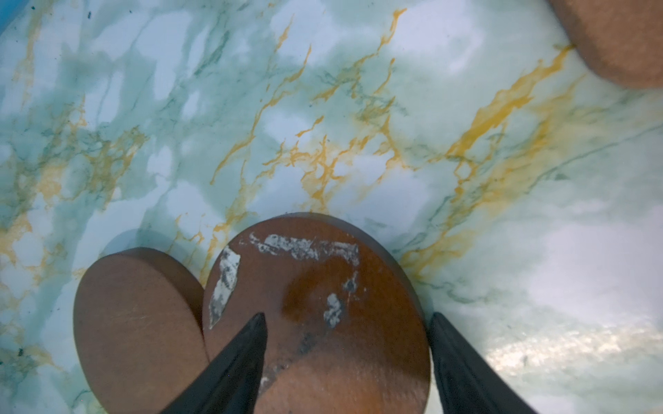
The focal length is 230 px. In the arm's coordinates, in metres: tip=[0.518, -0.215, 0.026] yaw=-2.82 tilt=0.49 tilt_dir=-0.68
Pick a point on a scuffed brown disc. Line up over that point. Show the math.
Scuffed brown disc: pixel (346, 357)
Going straight down, the gripper lands at: (345, 321)
Offset right in the picture ≈ 0.000 m
Offset up in the picture ≈ -0.015 m
Picture right, in the arm's axes = (cos(yaw), sin(yaw)) = (cos(-2.82), sin(-2.82)) = (-0.949, -0.316)
Picture up, in the arm's axes = (-sin(yaw), cos(yaw)) = (0.316, -0.949)
Move = offset right × picture right + offset up × picture up = 0.000 × (-0.949, -0.316) + (-0.015) × (0.316, -0.949) = (-0.005, 0.014) m
Goal = tip + move = (0.518, -0.215) + (-0.005, 0.014) = (0.513, -0.201) m
Distance to move = √((-0.005)² + 0.014²) = 0.015 m
Lined up before the move (within 0.02 m)? 0.015 < 0.02, so yes
